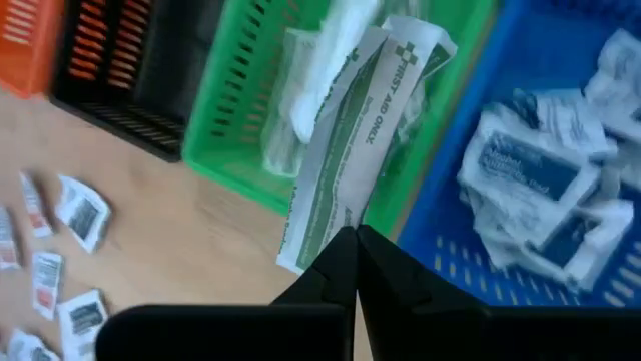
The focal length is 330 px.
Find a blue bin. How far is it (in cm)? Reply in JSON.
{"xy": [551, 34], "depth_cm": 16.0}
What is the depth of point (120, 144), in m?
0.258
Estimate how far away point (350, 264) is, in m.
0.075
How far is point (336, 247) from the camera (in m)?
0.085
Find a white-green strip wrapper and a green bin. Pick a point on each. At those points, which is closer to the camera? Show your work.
White-green strip wrapper: pixel (357, 121), depth ≈ 10.8 cm
Green bin: pixel (221, 150), depth ≈ 18.6 cm
Compare the depths: 10.8 < 18.6
Answer: white-green strip wrapper
